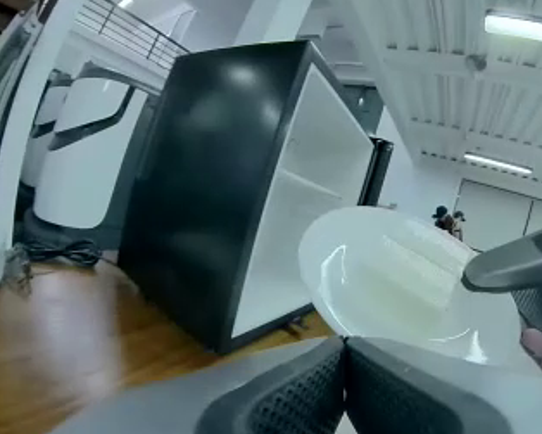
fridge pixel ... (230, 187)
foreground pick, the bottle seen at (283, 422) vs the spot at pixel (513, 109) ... Not in frame
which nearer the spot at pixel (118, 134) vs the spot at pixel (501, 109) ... The spot at pixel (118, 134)
